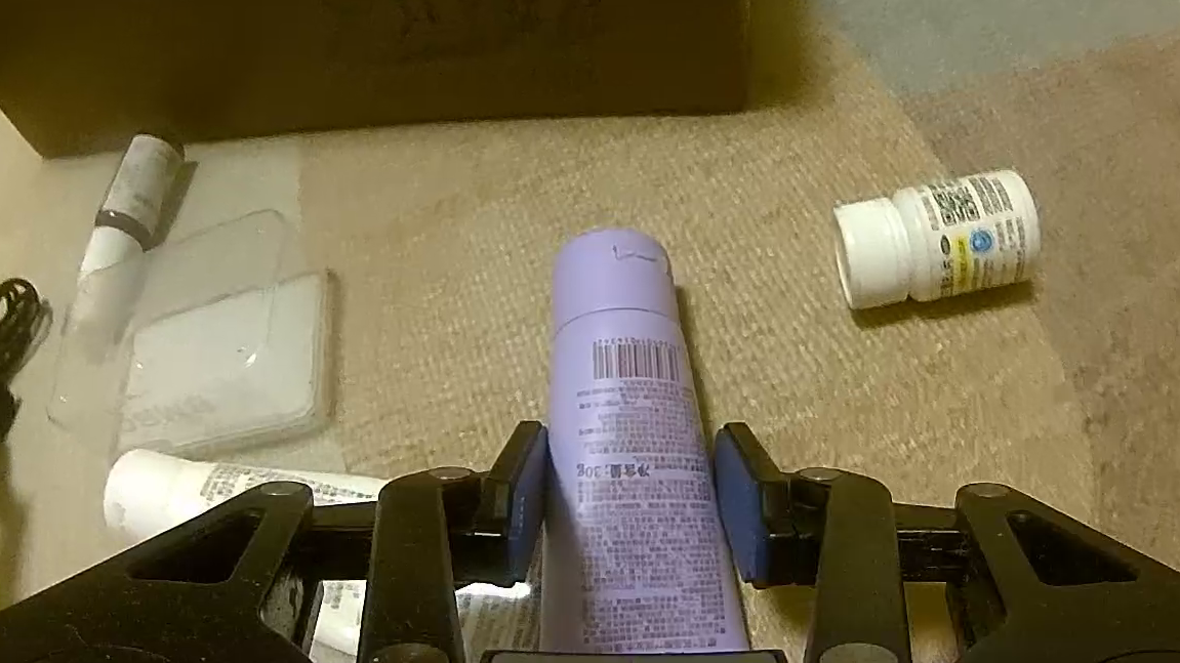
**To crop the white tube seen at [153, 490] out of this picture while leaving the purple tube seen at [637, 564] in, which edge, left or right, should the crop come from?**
left

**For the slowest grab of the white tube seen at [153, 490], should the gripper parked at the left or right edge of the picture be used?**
right

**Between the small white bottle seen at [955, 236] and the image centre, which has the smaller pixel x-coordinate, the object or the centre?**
the centre

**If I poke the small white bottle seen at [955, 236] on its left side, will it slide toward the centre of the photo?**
no

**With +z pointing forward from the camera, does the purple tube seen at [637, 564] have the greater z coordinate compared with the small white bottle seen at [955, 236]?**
no

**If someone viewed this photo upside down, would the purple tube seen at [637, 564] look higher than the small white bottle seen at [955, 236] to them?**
yes

